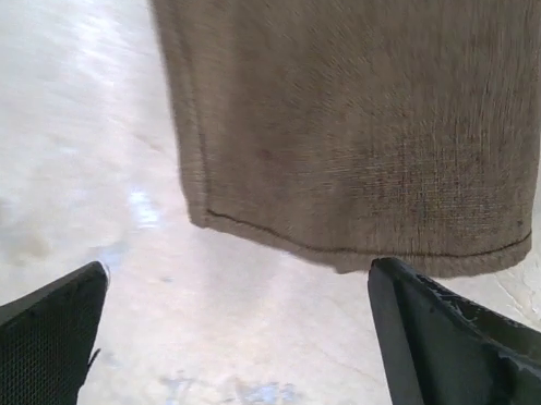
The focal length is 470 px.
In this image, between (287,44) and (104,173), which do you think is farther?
(104,173)

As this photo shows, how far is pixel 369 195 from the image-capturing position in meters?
0.18

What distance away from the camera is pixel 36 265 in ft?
0.76

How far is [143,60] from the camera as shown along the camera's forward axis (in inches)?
6.87

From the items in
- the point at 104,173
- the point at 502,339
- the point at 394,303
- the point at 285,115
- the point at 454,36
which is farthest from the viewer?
the point at 104,173

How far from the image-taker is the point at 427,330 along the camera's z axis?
0.350 ft

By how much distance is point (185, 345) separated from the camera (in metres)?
0.25

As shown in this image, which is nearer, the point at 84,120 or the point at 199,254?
the point at 84,120

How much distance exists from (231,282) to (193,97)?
0.10 metres

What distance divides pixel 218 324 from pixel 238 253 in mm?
49

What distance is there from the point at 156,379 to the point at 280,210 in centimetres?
14.4

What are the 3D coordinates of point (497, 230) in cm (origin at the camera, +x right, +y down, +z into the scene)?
(8.9, 1.1, 18.4)

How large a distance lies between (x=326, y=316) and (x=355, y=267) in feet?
0.16

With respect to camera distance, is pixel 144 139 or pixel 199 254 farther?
pixel 199 254

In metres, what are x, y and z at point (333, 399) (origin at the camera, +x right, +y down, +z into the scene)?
(0.036, 0.113, 0.271)

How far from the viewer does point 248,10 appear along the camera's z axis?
158mm

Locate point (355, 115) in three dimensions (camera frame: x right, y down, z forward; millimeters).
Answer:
(30, -31, 169)

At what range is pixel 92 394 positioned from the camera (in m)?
0.28

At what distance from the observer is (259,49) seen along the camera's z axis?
6.44 inches

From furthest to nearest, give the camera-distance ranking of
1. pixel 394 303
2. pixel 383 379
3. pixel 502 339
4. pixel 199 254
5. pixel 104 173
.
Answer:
pixel 383 379 > pixel 199 254 > pixel 104 173 > pixel 394 303 > pixel 502 339

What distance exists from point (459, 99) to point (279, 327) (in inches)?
5.62

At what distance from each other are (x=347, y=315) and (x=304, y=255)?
0.05 meters

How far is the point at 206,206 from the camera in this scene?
0.20 m
